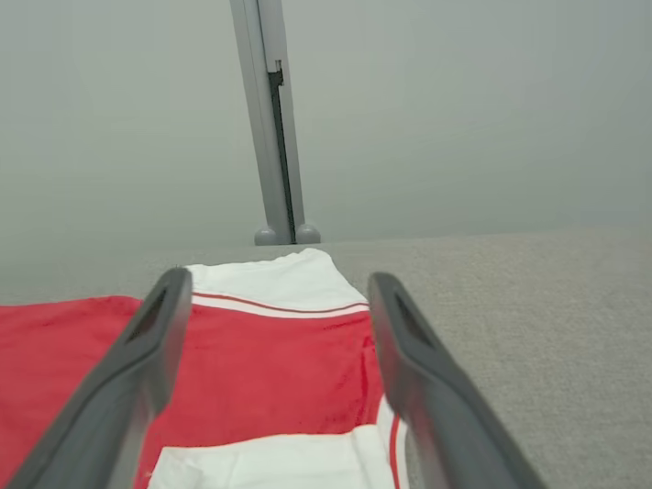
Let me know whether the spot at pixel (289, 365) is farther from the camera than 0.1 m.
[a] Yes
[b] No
a
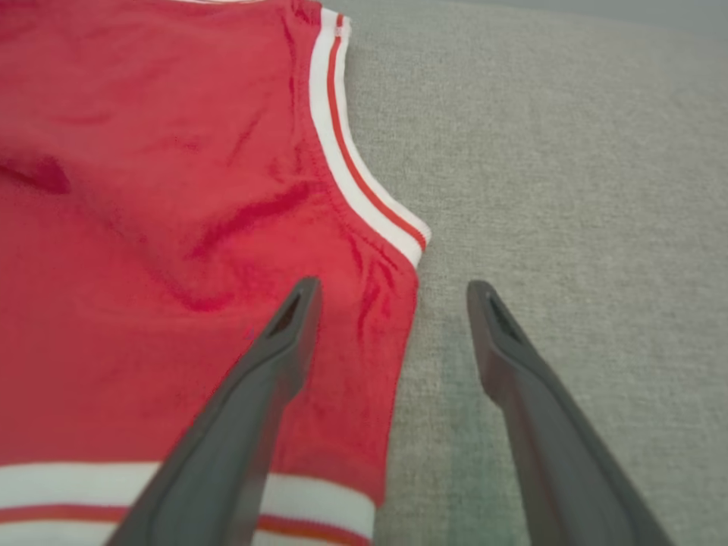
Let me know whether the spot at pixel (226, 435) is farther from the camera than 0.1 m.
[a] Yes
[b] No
b
